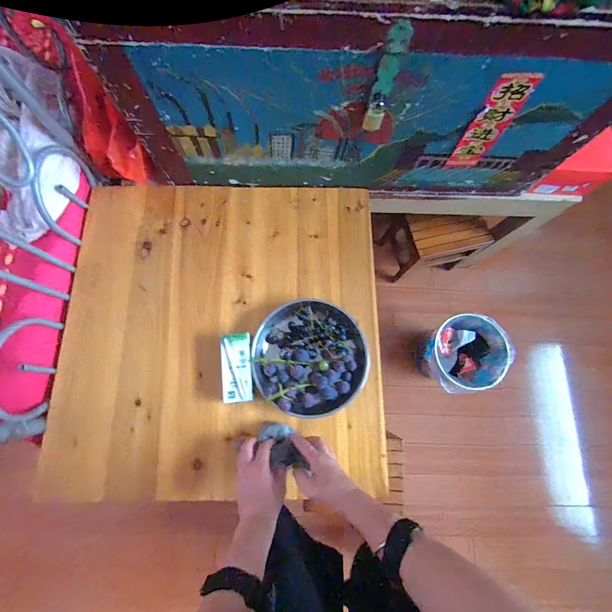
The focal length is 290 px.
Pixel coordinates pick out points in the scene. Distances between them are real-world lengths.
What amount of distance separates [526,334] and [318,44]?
1.20 meters

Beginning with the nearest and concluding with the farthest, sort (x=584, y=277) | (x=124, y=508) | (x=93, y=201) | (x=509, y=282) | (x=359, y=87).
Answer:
(x=359, y=87), (x=124, y=508), (x=93, y=201), (x=584, y=277), (x=509, y=282)

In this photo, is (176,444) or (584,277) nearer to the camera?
(176,444)

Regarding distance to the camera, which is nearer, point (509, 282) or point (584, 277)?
point (584, 277)

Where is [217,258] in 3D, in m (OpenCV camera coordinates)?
(-0.198, -0.106, 0.661)

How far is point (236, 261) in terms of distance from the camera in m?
0.66

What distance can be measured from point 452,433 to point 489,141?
1.21 meters

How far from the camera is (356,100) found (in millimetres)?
488

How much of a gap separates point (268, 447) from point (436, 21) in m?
0.69

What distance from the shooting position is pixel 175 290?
64.0 cm

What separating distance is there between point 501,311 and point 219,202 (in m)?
1.11

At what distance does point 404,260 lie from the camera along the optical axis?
1.11 meters

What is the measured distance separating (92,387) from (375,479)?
0.58m

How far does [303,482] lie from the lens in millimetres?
469

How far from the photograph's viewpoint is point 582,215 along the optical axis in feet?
2.53

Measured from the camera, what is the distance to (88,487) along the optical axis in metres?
0.54

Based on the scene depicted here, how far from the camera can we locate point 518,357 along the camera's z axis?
121.7 centimetres

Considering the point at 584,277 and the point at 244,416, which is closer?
the point at 244,416

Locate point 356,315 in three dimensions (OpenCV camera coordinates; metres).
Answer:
(0.109, 0.021, 0.634)

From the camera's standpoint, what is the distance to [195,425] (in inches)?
22.74

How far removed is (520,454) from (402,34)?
4.902 feet

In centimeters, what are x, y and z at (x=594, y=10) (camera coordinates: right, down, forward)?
(36.0, -36.8, 36.7)

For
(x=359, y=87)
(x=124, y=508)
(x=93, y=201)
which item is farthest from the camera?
(x=93, y=201)
